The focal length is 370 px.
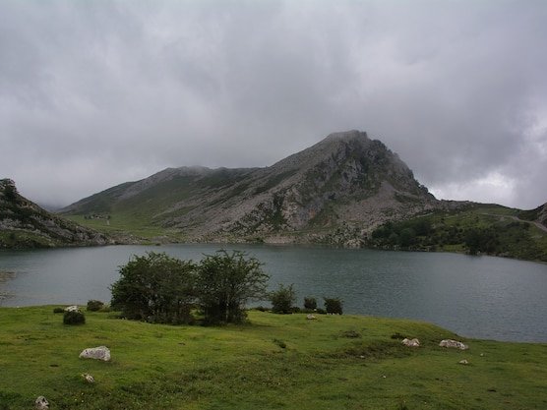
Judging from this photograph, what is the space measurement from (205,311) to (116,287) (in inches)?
482

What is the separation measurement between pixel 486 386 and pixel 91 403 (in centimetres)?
2733

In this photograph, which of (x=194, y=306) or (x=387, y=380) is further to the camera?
(x=194, y=306)

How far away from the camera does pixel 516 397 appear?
2584 centimetres

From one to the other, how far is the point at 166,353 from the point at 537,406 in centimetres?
2552

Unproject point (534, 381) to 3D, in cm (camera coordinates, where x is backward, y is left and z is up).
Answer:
(-3016, -2087, -1426)

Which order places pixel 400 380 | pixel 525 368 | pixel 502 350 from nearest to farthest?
pixel 400 380, pixel 525 368, pixel 502 350

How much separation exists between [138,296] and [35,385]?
100.0 ft

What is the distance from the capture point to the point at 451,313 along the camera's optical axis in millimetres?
80921

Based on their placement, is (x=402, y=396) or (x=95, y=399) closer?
(x=95, y=399)

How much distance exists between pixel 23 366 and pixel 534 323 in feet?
285

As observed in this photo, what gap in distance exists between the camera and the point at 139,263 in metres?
49.6

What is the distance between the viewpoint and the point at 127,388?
2035 cm

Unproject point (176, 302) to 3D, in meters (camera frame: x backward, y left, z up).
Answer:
(-47.36, 12.64, -12.79)

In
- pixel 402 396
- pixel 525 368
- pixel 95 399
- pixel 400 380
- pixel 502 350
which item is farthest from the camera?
pixel 502 350

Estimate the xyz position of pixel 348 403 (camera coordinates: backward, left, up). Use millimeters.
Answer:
(-22189, -4487, -11974)

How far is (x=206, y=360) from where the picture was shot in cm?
2785

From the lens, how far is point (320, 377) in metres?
27.7

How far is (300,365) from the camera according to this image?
30437 mm

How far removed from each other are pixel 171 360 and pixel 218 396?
21.6ft

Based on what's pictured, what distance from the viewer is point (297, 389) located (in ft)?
80.1

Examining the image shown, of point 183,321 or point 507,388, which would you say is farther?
point 183,321

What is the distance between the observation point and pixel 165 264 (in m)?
50.3
